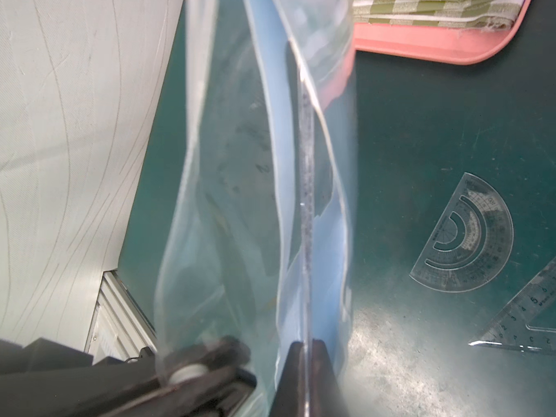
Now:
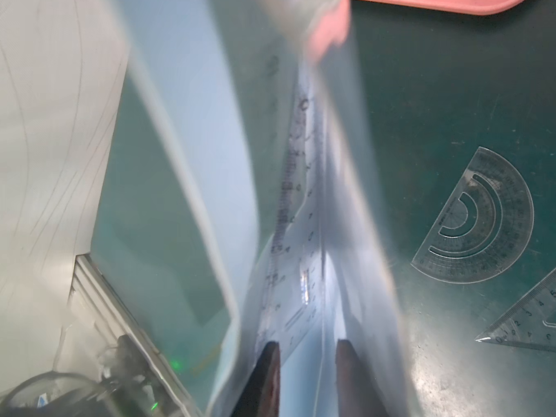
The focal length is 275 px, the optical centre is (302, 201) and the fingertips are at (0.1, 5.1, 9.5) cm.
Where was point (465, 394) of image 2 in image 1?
[461, 394]
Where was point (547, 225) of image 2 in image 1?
[525, 240]
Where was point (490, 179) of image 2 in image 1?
[475, 200]
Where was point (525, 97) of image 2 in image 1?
[502, 131]
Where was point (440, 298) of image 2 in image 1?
[436, 306]
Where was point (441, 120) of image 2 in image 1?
[432, 150]
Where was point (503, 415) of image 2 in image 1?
[495, 413]
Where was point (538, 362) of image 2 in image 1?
[524, 363]
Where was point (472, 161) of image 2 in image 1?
[459, 185]
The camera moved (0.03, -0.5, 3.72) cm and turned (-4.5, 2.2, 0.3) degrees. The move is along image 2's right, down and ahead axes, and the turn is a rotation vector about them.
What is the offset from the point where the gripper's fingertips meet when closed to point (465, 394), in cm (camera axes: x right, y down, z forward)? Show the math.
In image 1: (461, 394)
Lens distortion: small
Corrected for the turn = (461, 394) rotated by (4.5, -2.2, -0.3) degrees = (441, 359)
Disparity in y = 359 - 394 = -35 px
Pixels from centre = 359 - 201 = 158 px
Depth = (focal length * move down - pixels from centre * move ahead) / disparity = (275 * (-0.5) - 158 * 3.72) / (-35) = (-137.5 - 587.76) / (-35) = -725.26 / (-35) = 20.7 cm
Right of the camera ~ 12.2 cm
Down from the camera ~ 13.6 cm
From the fingertips = (right, down, depth) - fingertips = (12.2, 13.6, 20.7) - (0.1, 5.1, 9.5) = (12.1, 8.5, 11.2) cm
Would closing now pinch that exact spot? no
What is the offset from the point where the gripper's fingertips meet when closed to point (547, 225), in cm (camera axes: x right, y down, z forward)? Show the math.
In image 1: (525, 240)
Lens distortion: small
Corrected for the turn = (525, 240) rotated by (4.5, -2.2, -0.3) degrees = (507, 216)
Disparity in x = 507 - 547 = -40 px
Pixels from centre = 507 - 302 = 205 px
Depth = (focal length * move right - pixels from centre * move ahead) / disparity = (275 * 0.03 - 205 * 3.72) / (-40) = (8.25 - 762.6) / (-40) = -754.35 / (-40) = 18.9 cm
Right of the camera = (x - centre x) * depth / focal length = (547 - 302) * 18.9 / 275 = 16.8 cm
Down from the camera = (y - centre y) * depth / focal length = (225 - 201) * 18.9 / 275 = 1.6 cm
From the fingertips = (right, down, depth) - fingertips = (16.8, 1.6, 18.9) - (0.1, 5.1, 9.5) = (16.7, -3.5, 9.4) cm
Would closing now pinch that exact spot? no
